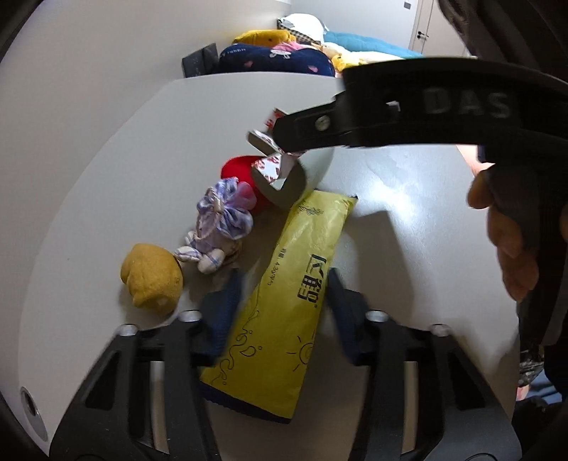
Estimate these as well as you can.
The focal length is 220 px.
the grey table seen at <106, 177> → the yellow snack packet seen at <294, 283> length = 23.4 cm
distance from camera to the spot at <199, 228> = 12.0 cm
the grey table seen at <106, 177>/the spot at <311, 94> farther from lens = the spot at <311, 94>
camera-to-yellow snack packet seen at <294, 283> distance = 10.1 cm
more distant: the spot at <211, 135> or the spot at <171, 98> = the spot at <171, 98>
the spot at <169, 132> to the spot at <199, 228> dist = 17.2 cm
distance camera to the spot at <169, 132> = 21.7 cm
